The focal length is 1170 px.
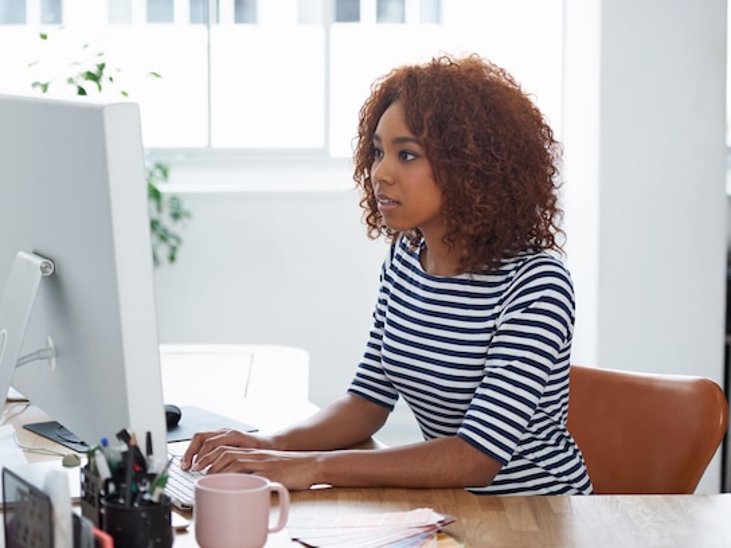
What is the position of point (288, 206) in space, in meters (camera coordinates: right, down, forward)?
(-0.28, -0.24, 4.15)

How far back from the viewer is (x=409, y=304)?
1.79m

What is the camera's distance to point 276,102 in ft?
14.1

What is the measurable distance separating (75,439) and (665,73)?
2256 millimetres

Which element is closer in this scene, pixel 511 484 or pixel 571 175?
pixel 511 484

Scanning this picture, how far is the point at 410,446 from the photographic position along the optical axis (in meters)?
1.55

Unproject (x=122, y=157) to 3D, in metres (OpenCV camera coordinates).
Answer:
(-0.24, -0.11, 1.14)

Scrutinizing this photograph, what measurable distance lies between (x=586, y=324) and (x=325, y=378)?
105cm

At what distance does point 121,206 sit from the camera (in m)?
1.15

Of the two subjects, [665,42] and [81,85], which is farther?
[81,85]

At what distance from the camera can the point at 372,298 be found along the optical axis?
166 inches

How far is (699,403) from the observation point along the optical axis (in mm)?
1762

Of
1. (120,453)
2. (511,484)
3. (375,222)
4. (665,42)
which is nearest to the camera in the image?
(120,453)

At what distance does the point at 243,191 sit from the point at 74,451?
254cm

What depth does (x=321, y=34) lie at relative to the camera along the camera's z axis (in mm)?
4271

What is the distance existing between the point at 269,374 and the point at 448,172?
2.30 ft

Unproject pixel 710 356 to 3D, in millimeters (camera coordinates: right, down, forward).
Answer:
(1011, 243, 3444)

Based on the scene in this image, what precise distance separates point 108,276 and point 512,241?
29.1 inches

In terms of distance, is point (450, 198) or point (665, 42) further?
point (665, 42)

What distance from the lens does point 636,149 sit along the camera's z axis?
11.1ft

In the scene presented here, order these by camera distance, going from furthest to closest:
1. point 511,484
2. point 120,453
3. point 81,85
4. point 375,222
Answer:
point 81,85
point 375,222
point 511,484
point 120,453

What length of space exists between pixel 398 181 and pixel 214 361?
816 millimetres

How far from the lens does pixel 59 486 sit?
1031mm
